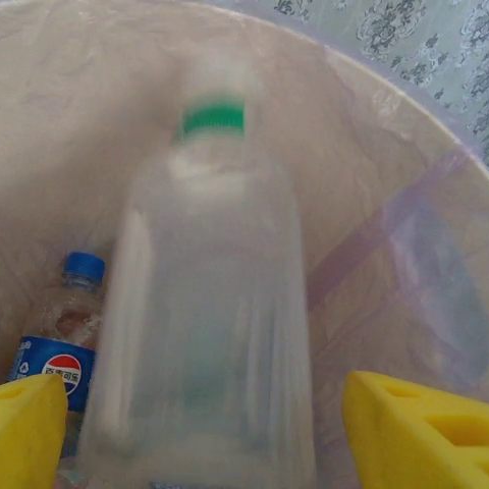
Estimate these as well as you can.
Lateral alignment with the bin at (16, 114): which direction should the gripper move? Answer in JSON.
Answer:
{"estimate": "left"}
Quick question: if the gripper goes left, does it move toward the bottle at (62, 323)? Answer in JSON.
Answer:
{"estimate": true}
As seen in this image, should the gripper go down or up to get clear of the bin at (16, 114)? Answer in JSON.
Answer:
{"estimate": "down"}
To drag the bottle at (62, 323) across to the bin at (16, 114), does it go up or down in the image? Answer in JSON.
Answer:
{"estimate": "up"}
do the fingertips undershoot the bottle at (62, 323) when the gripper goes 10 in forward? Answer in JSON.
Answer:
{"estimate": false}
